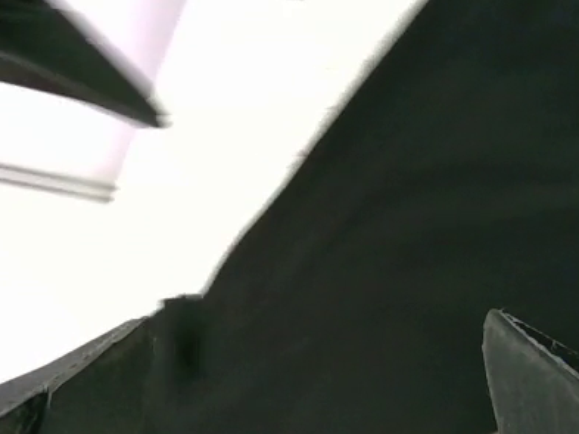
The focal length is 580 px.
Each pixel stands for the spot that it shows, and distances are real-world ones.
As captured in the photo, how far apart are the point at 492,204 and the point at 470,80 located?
6.3cm

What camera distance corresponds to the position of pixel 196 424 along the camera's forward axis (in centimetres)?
45.9

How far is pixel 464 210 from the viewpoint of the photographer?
10.24 inches

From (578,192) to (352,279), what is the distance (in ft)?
0.469

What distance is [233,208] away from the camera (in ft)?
1.659

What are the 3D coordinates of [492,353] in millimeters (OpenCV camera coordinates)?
(51, 34, 140)

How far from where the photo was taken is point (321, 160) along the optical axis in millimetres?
371

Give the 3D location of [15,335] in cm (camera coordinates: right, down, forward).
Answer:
(-36.9, 16.1, 78.7)

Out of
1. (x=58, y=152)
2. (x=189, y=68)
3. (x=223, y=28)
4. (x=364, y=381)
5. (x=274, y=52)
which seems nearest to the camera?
(x=364, y=381)

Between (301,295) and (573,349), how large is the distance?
0.193 metres

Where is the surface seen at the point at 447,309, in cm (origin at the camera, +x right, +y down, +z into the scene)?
(7.2, 4.2, 25.9)

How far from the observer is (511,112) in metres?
0.245

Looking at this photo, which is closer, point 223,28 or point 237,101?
point 237,101

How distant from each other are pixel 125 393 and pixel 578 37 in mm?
208

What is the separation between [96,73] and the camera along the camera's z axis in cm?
25.3

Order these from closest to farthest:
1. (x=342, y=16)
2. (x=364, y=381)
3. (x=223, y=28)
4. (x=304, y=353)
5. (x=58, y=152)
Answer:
(x=364, y=381) < (x=304, y=353) < (x=342, y=16) < (x=223, y=28) < (x=58, y=152)

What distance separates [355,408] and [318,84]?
0.731 feet

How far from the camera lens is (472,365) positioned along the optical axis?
0.788 feet

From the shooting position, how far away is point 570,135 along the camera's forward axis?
217 millimetres

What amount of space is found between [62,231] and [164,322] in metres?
0.483

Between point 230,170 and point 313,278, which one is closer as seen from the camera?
point 313,278

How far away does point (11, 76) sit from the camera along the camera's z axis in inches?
9.20

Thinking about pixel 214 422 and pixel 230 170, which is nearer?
pixel 214 422
